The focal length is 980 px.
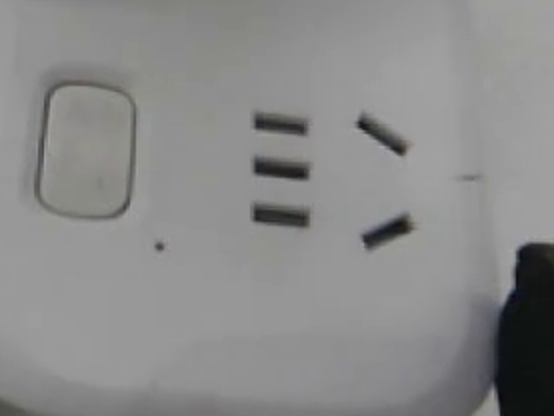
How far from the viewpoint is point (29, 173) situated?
12.0cm

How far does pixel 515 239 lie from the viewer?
0.574 ft

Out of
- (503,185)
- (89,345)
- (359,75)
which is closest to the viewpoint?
(89,345)

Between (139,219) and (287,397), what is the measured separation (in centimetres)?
2.7

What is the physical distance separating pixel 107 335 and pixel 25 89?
0.108 ft

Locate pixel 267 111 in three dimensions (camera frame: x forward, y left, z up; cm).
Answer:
(12.9, 0.1, 1.3)

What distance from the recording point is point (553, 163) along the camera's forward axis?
0.18 m

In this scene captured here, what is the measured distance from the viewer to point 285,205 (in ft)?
0.41

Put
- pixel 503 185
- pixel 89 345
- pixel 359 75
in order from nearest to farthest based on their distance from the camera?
pixel 89 345, pixel 359 75, pixel 503 185

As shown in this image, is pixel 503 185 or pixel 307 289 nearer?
pixel 307 289

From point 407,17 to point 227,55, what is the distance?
28 mm

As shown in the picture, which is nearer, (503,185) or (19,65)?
(19,65)

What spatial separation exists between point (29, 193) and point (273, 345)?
34 millimetres

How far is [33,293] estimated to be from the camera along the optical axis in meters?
0.12

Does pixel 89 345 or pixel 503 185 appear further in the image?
pixel 503 185

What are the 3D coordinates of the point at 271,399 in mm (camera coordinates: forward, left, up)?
(118, 1, -22)

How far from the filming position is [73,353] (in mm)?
114

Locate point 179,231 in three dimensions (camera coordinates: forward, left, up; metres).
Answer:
(0.121, 0.012, -0.003)

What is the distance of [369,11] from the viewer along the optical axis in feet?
0.46

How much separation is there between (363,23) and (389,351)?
4.6 centimetres

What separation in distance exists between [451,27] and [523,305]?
4.3 centimetres

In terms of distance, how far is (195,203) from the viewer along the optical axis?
12.2 centimetres

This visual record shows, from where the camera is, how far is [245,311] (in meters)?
0.12
